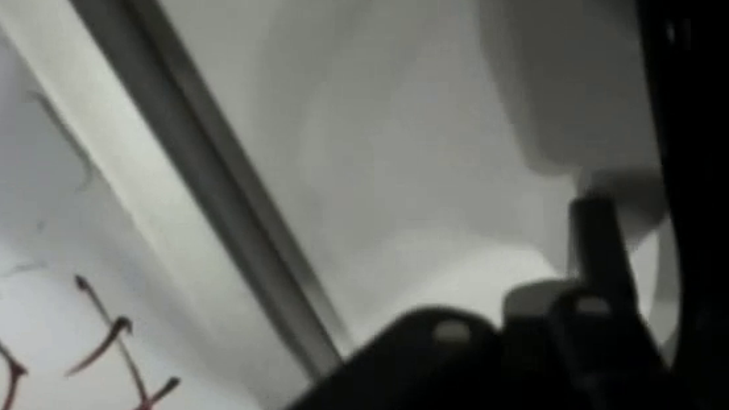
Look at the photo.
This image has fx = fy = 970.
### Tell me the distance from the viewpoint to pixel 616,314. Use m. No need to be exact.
about 0.12m

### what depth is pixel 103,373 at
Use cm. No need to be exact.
about 19cm

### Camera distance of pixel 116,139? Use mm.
about 159mm

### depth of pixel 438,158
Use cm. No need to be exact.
about 16cm

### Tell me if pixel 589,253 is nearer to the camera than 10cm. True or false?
false

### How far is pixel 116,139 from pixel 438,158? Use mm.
about 50mm

